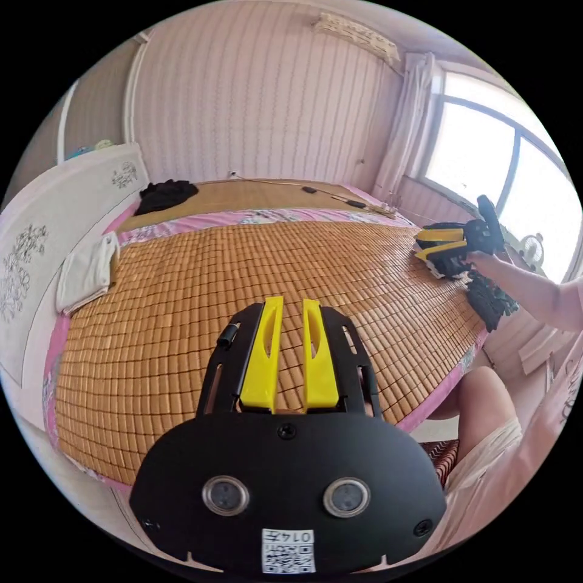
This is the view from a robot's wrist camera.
nearer the camera? pixel (365, 182) or pixel (408, 412) -> Pixel (408, 412).
I want to know how far pixel (233, 392) is from the camera. Give it in centimetres. -> 6.2 cm.
Tell me the distance between the camera and pixel (269, 216). Give it in centimetres. -> 82.2 cm.
Kindly provide the distance between pixel (228, 176) and pixel (269, 216). Give it in centimetres. -> 110.5 cm.
Relative to the camera, is pixel (143, 350) farther off than pixel (228, 176)? (yes/no) -> No.
What's the range from the camera to pixel (346, 187) in centimetres? -> 161.7 cm.
what is distance between pixel (365, 182) and pixel (233, 392)
Give it in centimetres. -> 256.1 cm.
